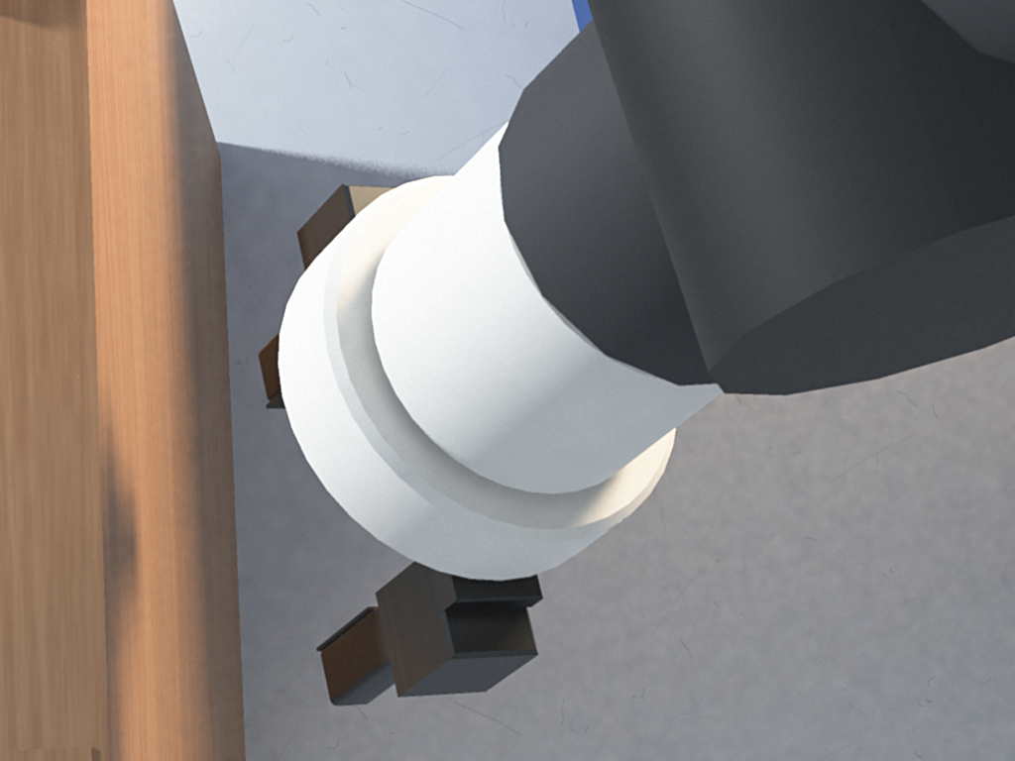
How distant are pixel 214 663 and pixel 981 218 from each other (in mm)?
455

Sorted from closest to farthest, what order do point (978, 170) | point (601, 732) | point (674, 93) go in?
point (978, 170) < point (674, 93) < point (601, 732)

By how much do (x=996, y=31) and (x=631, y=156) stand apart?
78mm

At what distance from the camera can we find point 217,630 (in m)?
0.854

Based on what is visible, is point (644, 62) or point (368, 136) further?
point (368, 136)

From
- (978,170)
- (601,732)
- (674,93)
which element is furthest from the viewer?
(601,732)

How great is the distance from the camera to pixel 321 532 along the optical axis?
3.097ft

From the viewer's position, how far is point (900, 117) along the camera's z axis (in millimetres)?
430

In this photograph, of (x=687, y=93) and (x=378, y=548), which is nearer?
(x=687, y=93)

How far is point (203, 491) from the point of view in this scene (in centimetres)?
83.7

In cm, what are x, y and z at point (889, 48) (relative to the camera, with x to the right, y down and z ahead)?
(5.8, -5.1, 43.2)

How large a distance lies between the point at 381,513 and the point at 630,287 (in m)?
0.091

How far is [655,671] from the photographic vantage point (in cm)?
93.3

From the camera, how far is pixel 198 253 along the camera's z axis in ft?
2.853

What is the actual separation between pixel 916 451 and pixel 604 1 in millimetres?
500

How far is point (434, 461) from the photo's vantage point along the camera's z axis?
0.557 metres

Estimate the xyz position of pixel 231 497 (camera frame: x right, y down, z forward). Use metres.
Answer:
(-0.091, 0.039, 0.934)

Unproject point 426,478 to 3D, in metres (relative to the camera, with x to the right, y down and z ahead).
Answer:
(-0.016, 0.019, 0.554)

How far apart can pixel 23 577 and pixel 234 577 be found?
0.328 metres

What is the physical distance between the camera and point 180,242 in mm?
815

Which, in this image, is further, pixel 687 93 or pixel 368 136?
pixel 368 136

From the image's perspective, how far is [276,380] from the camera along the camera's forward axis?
25.75 inches

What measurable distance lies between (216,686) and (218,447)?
9.0 centimetres
